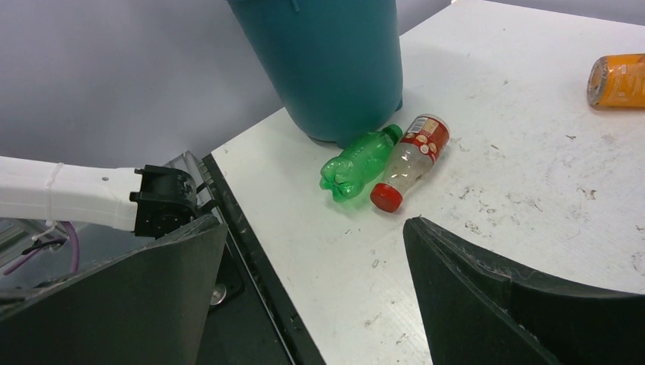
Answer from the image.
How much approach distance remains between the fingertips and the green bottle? Approx. 21.1 cm.
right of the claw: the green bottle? yes
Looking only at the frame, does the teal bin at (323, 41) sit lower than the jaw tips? No.
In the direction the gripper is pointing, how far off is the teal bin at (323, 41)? Around 30.8 cm forward.
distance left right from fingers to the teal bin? 0.8 cm right, approximately.
